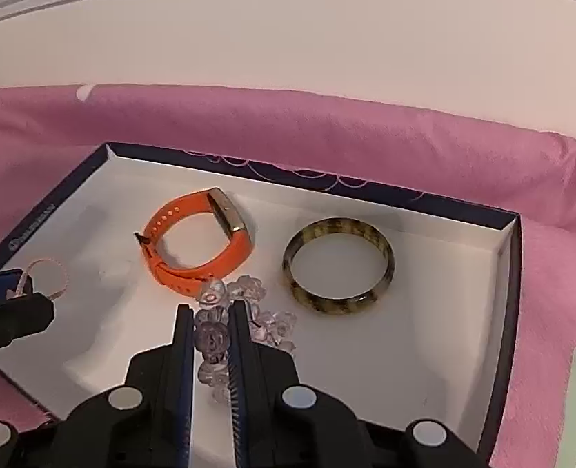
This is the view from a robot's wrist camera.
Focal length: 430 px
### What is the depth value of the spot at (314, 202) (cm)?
26 centimetres.

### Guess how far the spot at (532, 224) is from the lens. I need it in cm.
23 centimetres.

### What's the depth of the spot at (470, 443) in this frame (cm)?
15 centimetres.

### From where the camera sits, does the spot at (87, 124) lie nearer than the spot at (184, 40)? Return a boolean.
False

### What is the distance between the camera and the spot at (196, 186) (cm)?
29 centimetres.

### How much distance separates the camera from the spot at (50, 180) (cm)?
33 centimetres.

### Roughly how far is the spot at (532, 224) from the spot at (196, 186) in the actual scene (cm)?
22 centimetres.

